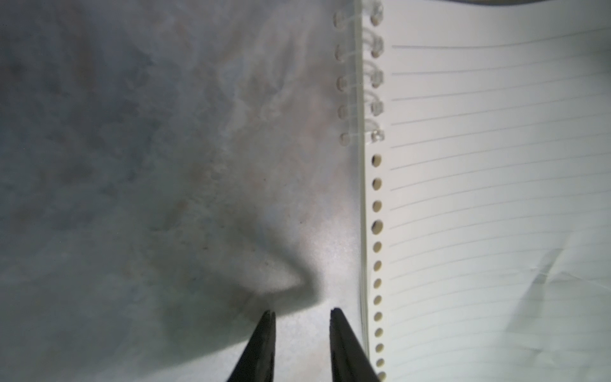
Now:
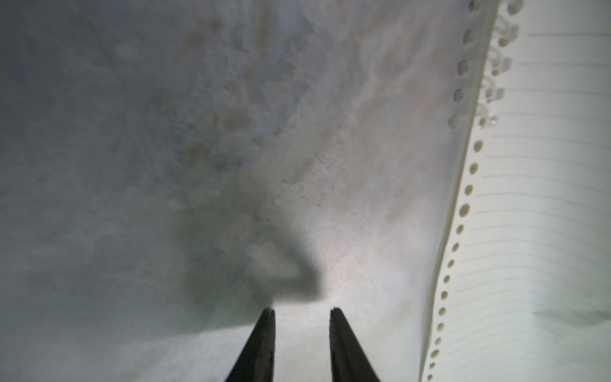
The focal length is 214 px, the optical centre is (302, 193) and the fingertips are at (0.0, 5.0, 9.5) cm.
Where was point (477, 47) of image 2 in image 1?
[351, 61]
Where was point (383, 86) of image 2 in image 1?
[256, 112]
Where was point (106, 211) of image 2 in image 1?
out of view
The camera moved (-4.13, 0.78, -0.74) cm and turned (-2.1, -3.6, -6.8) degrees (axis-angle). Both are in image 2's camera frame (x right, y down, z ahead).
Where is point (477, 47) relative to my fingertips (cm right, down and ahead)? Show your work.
In image 1: (351, 61)
Lens distortion: small
Without the rotation = (351, 61) rotated by (2.1, 3.6, 6.8) degrees = (383, 55)
Disparity in x = 383 - 477 = -94 px
Pixels from centre = 383 - 302 = 81 px
Depth = (focal length * move right - pixels from centre * move ahead) / disparity = (214 * (-4.13) - 81 * (-0.74)) / (-94) = (-883.82 - (-59.94)) / (-94) = -823.88 / (-94) = 8.8 cm
Right of the camera: about 7.2 cm
Down from the camera: about -5.6 cm
Offset = (right, down, depth) - fingertips = (7.2, -5.6, 8.8) - (0.0, 5.0, 9.5) = (7.2, -10.6, -0.7) cm
If I closed now, would that point be between the fingertips? no
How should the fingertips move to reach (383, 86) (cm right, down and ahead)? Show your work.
In image 1: (256, 112)
Lens distortion: small
Without the rotation = (256, 112) rotated by (2.1, 3.6, 6.8) degrees = (280, 100)
Disparity in x = 280 - 383 = -103 px
Pixels from centre = 280 - 302 = -22 px
Depth = (focal length * move right - pixels from centre * move ahead) / disparity = (214 * (-4.13) - (-22) * (-0.74)) / (-103) = (-883.82 - 16.28) / (-103) = -900.1 / (-103) = 8.7 cm
Right of the camera: about 3.3 cm
Down from the camera: about -4.1 cm
Offset = (right, down, depth) - fingertips = (3.3, -4.1, 8.7) - (0.0, 5.0, 9.5) = (3.3, -9.1, -0.8) cm
If I closed now, would that point be between the fingertips? no
